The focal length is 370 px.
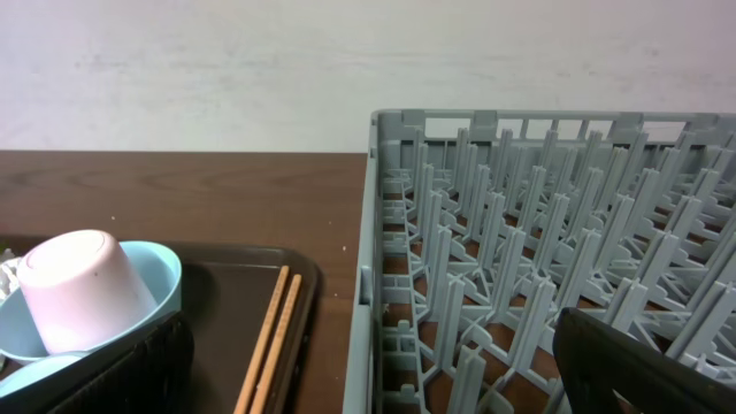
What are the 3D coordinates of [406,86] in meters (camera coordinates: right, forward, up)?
(0.062, 0.556, 0.177)

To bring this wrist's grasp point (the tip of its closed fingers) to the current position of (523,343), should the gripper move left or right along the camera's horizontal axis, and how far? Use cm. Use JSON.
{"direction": "right", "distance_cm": 10.6}

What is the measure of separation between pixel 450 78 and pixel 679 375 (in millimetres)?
535

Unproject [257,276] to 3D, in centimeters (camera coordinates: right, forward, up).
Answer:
(-10.3, 35.6, -6.8)

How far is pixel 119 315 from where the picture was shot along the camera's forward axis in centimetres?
24.8

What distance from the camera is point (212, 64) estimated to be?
55.2cm

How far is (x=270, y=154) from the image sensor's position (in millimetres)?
616

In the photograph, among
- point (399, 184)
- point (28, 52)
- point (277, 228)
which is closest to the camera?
point (277, 228)

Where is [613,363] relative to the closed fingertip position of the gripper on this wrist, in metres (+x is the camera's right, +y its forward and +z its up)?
(0.050, -0.021, 0.003)

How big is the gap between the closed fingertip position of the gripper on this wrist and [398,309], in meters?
0.22

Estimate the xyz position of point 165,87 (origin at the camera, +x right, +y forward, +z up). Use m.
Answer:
(-0.308, 0.573, 0.182)

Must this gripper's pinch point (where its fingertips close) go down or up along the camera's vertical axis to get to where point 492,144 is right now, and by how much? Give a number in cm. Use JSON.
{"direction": "up", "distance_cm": 11.2}

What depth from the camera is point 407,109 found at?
0.48 metres

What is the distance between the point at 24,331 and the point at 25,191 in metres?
0.36

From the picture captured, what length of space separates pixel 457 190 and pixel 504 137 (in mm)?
86

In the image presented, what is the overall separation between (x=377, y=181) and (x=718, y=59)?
537 millimetres

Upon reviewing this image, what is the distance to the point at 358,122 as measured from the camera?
0.59 m

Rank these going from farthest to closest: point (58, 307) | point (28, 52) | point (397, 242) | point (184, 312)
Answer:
point (28, 52) > point (397, 242) > point (184, 312) > point (58, 307)

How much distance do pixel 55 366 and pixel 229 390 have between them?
0.11 m

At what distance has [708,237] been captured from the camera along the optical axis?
37.7 centimetres

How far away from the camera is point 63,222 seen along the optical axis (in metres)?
0.44

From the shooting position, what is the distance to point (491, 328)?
0.982 feet

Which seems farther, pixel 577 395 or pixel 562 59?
pixel 562 59

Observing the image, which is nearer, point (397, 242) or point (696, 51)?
point (397, 242)

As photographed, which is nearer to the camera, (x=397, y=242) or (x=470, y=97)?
(x=397, y=242)

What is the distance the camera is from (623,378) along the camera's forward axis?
7.1 centimetres

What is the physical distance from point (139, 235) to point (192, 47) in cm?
29.0
